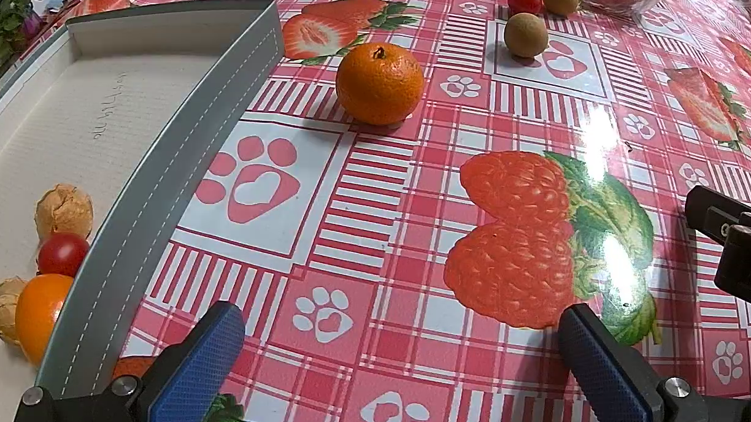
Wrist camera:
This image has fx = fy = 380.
<question>If you widened the canvas to add room next to the orange at (378, 78) on the side away from the brown round fruit at (524, 34), which edge would you extend, right or left?</question>
<answer>left</answer>
<question>Want the brown round fruit at (524, 34) farther from the image centre? Push it from which side, left or right?</question>
<answer>left</answer>
